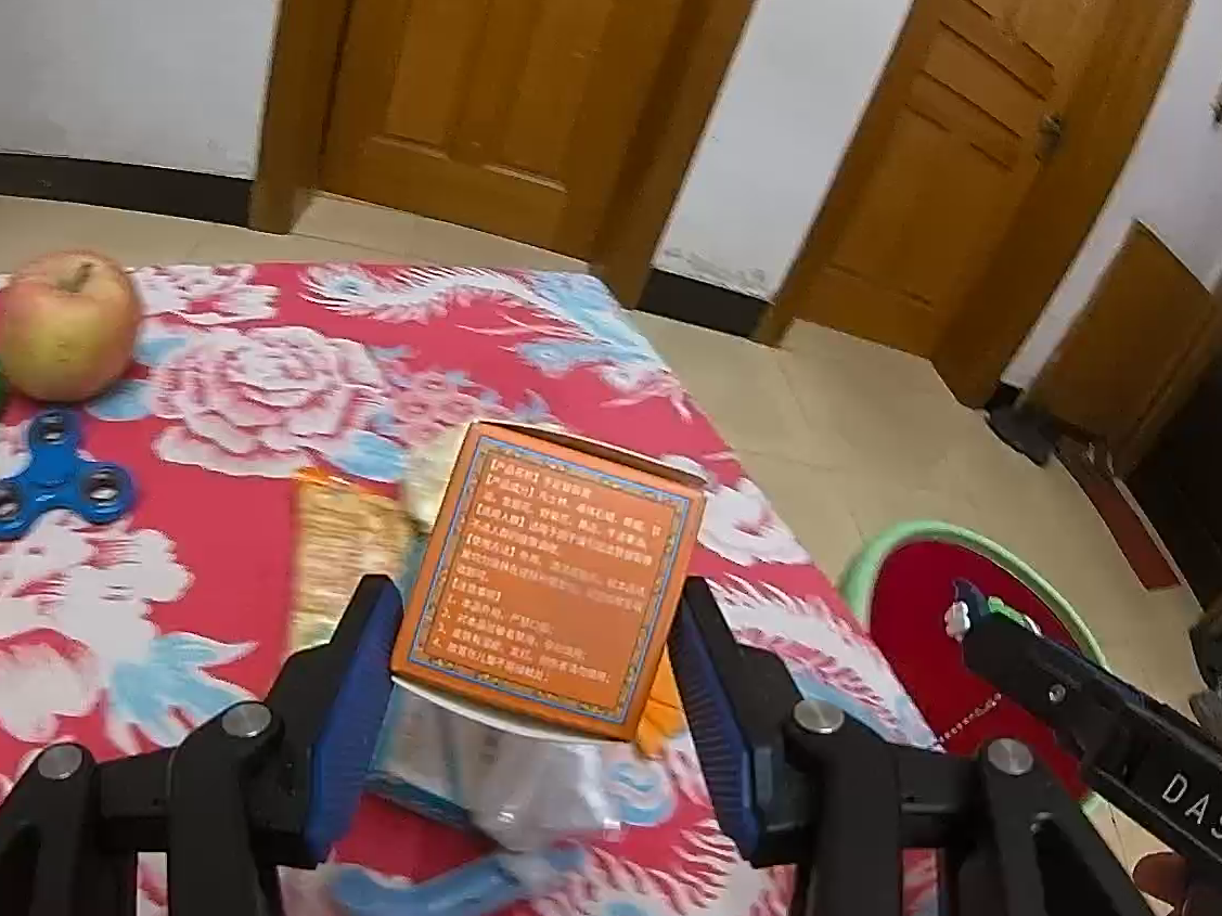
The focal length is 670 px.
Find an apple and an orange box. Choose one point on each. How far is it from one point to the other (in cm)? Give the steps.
Apple: at (71, 307), depth ≈ 22.3 cm
Orange box: at (540, 610), depth ≈ 10.7 cm
Gap in the image plane ≈ 20.9 cm
Depth gap = 22.3 - 10.7 = 11.6 cm
Total distance = √(gap in the image plane² + depth gap²) = √(20.9² + 11.6²) = 23.9 cm
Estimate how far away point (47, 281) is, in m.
0.22
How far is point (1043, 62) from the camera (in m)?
1.37
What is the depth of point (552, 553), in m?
0.11
